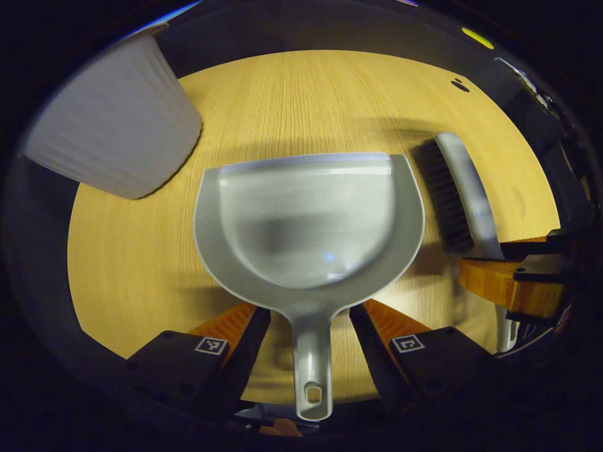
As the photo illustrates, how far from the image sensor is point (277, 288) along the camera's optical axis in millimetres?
145

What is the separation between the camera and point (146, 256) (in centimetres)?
17.6

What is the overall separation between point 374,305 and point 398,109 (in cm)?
24.4

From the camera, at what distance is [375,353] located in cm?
7.9

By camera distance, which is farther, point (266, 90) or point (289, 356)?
point (266, 90)

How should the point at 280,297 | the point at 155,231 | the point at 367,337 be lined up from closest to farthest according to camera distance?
the point at 367,337 < the point at 280,297 < the point at 155,231

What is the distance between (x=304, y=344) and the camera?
3.80 inches

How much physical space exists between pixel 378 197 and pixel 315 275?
0.091m

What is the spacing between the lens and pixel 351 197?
0.534ft

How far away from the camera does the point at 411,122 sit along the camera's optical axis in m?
0.183

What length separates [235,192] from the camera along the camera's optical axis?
16.8cm

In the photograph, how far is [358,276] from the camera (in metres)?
0.145

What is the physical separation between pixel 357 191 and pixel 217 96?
240mm

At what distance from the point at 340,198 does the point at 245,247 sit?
91 millimetres

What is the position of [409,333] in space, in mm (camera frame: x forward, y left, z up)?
(80, -57, -64)

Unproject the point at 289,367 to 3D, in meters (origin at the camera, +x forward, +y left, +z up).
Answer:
(0.144, 0.012, -0.151)

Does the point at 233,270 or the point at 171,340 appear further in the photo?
the point at 233,270

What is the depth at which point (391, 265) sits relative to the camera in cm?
13.5

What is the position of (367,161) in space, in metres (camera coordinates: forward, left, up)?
(0.162, -0.057, 0.064)

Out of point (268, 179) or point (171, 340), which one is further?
point (268, 179)

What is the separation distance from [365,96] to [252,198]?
0.197m

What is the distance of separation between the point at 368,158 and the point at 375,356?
16.7 cm

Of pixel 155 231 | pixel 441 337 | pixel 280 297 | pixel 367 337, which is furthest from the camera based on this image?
pixel 155 231
